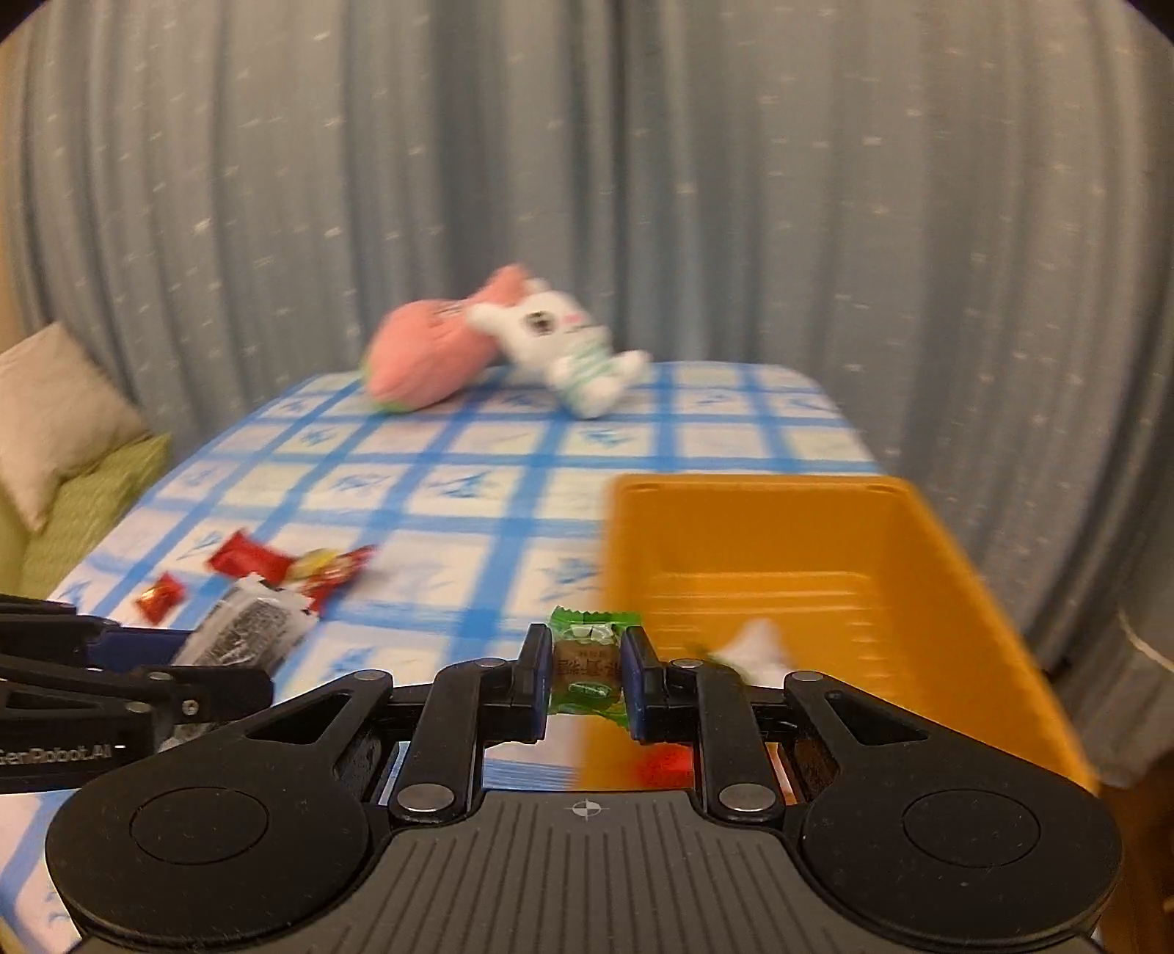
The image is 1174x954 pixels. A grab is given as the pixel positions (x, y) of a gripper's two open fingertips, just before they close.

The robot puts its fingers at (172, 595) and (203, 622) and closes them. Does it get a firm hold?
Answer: No

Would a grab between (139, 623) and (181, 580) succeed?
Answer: Yes

